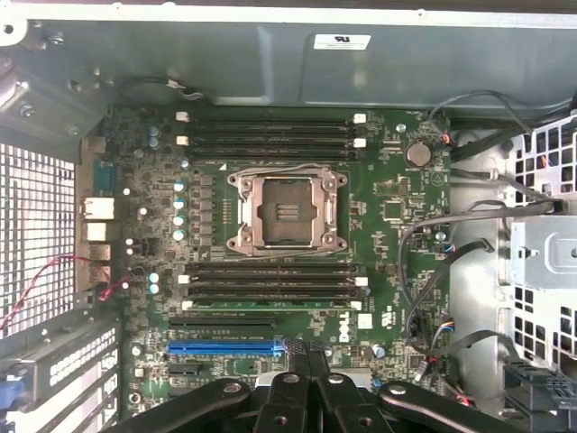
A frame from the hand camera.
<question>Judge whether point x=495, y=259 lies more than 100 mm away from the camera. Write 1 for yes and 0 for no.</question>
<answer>1</answer>
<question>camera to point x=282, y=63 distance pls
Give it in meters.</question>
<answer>About 0.231 m.</answer>
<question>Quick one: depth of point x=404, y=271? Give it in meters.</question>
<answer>That's 0.310 m.</answer>
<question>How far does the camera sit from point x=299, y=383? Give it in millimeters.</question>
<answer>98 mm, roughly.</answer>
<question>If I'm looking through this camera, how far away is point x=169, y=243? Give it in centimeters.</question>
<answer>31.1 cm, roughly.</answer>
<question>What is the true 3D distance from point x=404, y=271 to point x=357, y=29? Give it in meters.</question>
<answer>Somewhere around 0.202 m.</answer>
